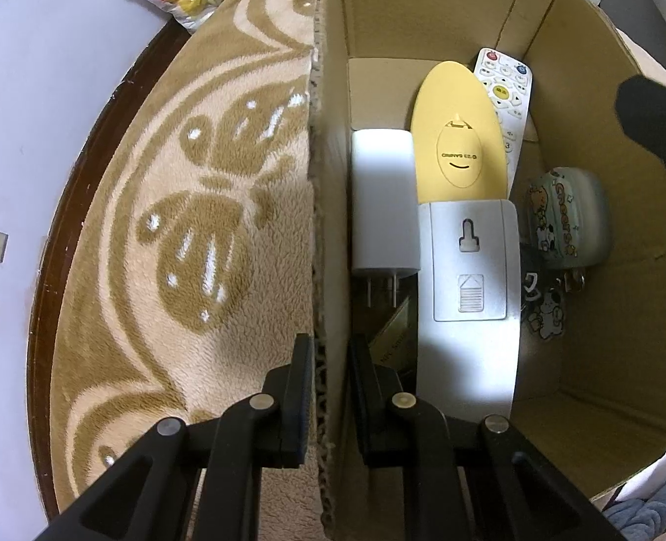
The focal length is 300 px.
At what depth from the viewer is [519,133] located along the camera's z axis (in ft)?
0.471

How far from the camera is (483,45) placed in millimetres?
150

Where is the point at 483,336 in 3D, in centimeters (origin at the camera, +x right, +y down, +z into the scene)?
(6.6, 2.9, 12.0)

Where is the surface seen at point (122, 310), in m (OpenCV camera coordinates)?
(-0.157, 0.031, 0.186)

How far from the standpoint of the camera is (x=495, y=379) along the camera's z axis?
0.117 meters

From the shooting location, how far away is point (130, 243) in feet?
0.634

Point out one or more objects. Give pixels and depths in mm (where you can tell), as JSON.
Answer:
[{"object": "cardboard box", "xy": [432, 3]}, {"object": "yellow remote", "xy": [456, 141], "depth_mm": 140}]

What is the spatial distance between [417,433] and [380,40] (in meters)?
0.219

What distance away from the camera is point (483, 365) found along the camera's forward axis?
0.392 feet

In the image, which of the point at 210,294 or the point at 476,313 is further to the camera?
the point at 210,294

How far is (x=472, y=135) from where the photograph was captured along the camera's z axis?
0.455 feet

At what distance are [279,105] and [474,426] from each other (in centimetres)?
22.1

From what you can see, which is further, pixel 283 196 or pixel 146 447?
pixel 283 196

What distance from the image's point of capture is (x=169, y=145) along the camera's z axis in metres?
0.203

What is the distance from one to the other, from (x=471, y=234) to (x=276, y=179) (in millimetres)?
121

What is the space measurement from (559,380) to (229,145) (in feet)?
0.899

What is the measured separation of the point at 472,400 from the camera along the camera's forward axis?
12.0 centimetres

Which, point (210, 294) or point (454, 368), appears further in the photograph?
point (210, 294)
